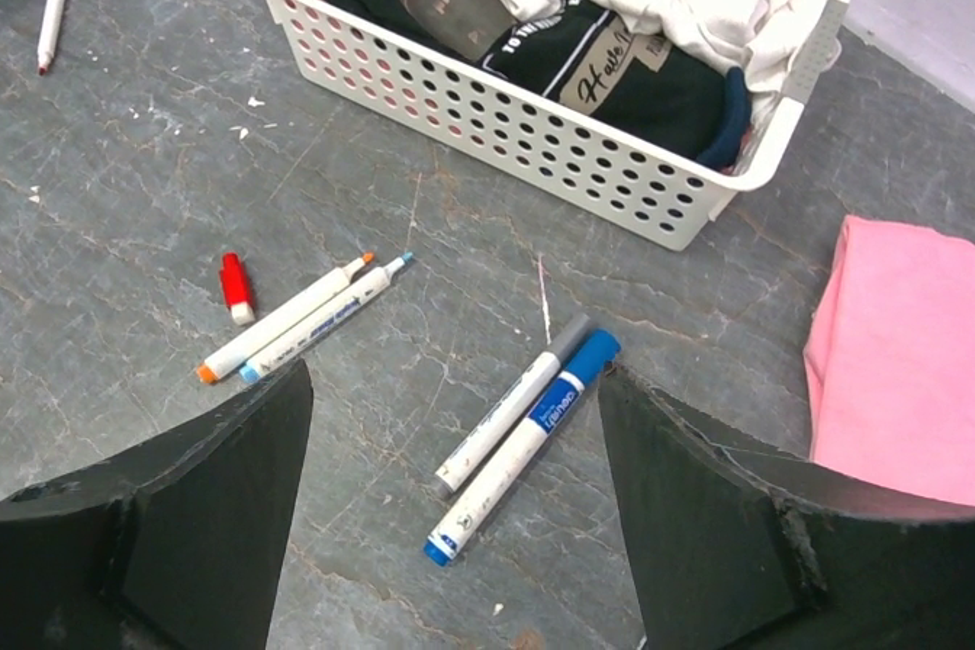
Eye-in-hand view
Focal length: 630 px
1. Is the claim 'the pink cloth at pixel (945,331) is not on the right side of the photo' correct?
no
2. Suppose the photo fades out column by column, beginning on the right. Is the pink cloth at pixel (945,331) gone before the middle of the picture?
yes
